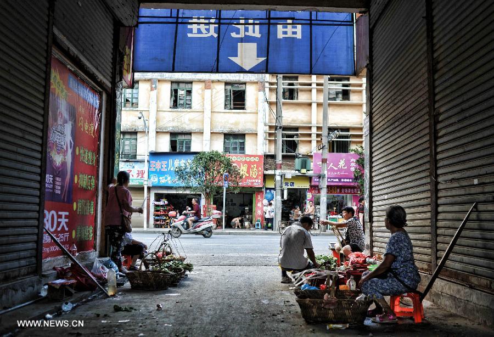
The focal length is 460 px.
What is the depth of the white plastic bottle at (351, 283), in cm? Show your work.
Endpoints: (350, 276), (355, 289)
Physical span ≈ 18.5 cm
Span in the image = √((355 - 350)² + (289 - 276)²) = 14 px
Depth = focal length × physical span / span in the image = 460 × 18.5 / 14 = 607.9 cm
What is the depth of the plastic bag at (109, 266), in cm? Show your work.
Endpoints: (104, 259), (117, 273)
Physical span ≈ 34.1 cm
Span in the image = √((117 - 104)² + (273 - 259)²) = 19 px
Depth = focal length × physical span / span in the image = 460 × 34.1 / 19 = 825.6 cm
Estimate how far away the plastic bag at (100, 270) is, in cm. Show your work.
Endpoints: (93, 264), (106, 278)
Physical span ≈ 31.0 cm
Span in the image = √((106 - 93)² + (278 - 264)²) = 19 px
Depth = focal length × physical span / span in the image = 460 × 31.0 / 19 = 750.5 cm
